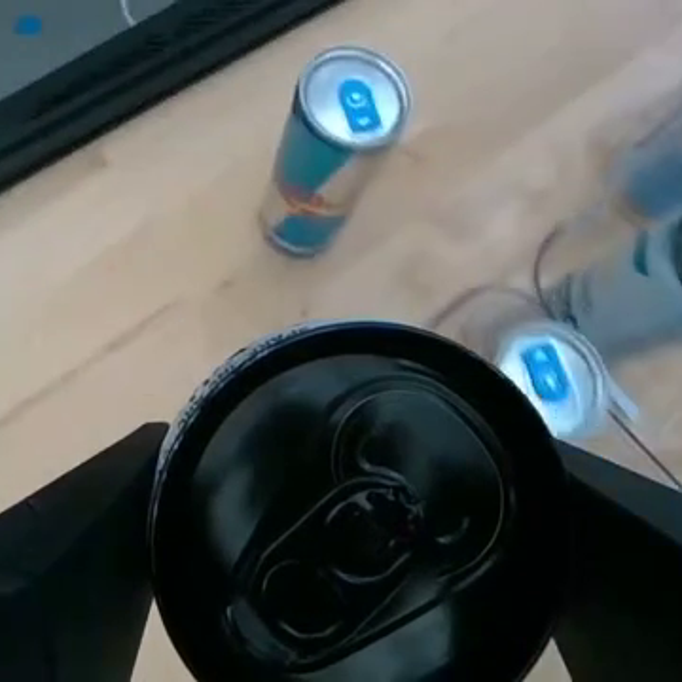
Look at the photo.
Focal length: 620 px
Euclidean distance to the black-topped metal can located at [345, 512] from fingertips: 1.3in.
